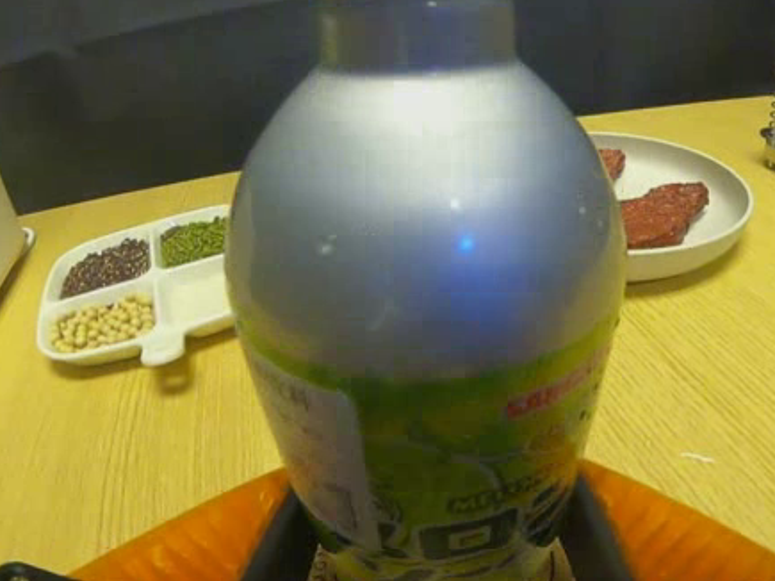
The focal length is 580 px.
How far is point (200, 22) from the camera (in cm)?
49.9
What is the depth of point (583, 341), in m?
0.078
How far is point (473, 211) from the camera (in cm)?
6.8
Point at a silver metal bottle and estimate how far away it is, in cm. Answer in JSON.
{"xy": [426, 250], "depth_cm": 6.7}
